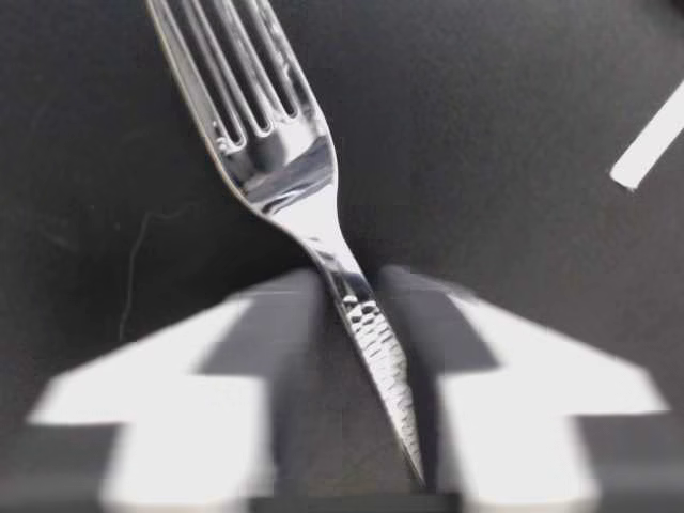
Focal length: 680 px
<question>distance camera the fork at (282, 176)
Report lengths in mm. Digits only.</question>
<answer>151</answer>
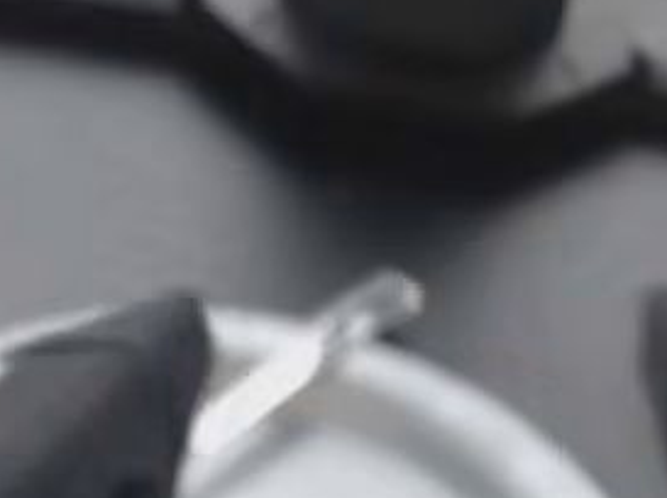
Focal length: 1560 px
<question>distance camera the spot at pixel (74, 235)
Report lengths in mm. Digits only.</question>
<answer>522</answer>
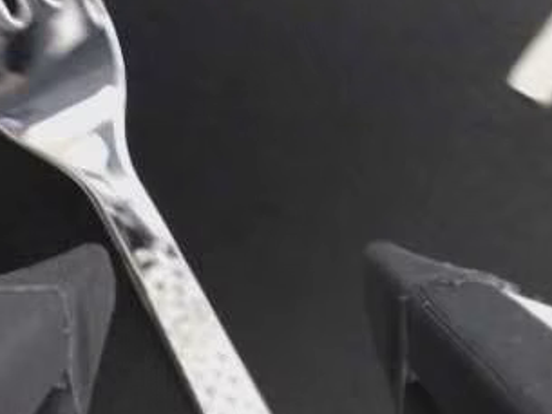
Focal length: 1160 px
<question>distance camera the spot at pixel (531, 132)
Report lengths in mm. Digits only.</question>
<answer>215</answer>
